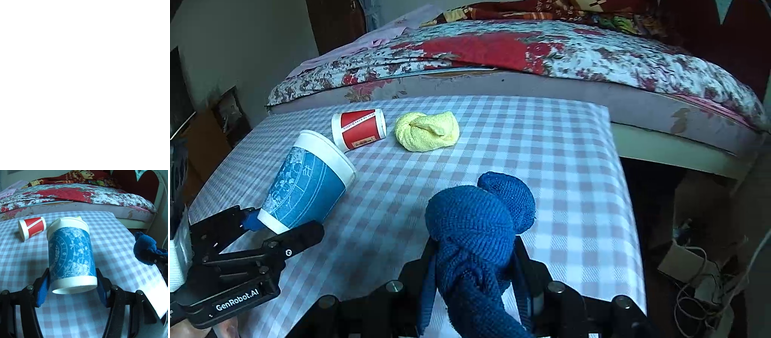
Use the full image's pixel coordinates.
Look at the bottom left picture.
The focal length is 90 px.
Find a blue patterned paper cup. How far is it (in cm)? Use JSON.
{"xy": [72, 252], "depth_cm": 9.1}
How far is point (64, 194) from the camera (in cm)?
44.5
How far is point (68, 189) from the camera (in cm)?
48.7
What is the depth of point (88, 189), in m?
0.51
